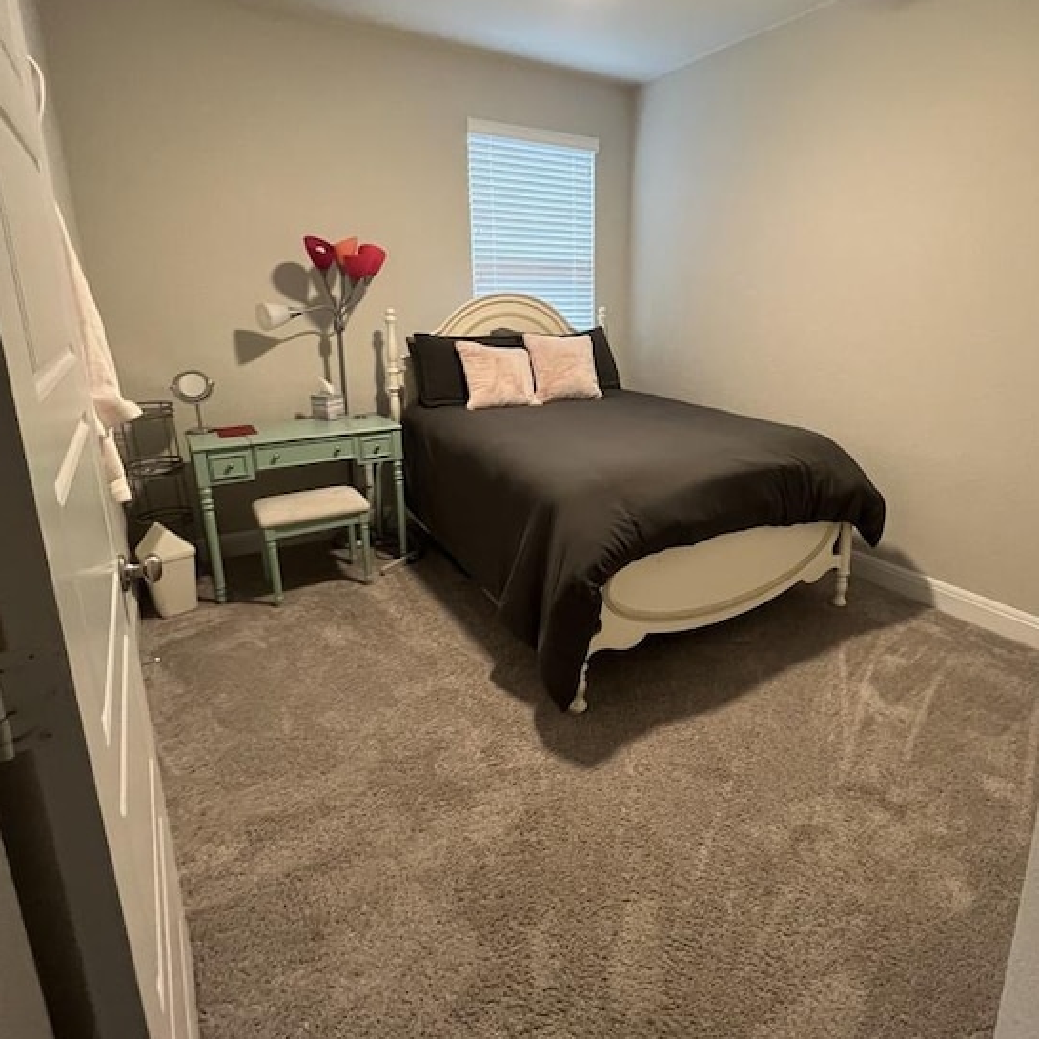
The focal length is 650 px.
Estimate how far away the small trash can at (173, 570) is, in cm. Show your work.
Endpoints: (154, 524), (186, 614)
True span: about 38.8 cm
Span in the image = sqrt((186 - 154)^2 + (614 - 524)^2) = 96 px
Distance = focal length * true span / span in the image = 650 * 38.8 / 96 = 262.7 cm
